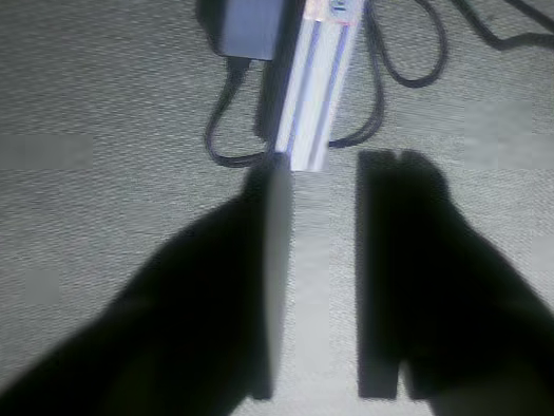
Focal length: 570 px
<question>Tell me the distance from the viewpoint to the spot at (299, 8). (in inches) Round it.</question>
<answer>About 22 inches.</answer>
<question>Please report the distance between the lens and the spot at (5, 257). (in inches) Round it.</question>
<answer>Roughly 31 inches.</answer>
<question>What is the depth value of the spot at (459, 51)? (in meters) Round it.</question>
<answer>About 0.69 meters from the camera.</answer>
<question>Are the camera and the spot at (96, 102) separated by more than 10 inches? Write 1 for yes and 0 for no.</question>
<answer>1</answer>
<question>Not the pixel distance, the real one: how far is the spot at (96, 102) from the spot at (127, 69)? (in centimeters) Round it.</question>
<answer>I'd say 5 centimeters.</answer>
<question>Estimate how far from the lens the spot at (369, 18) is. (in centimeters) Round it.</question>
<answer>The camera is 65 centimeters from the spot at (369, 18).</answer>
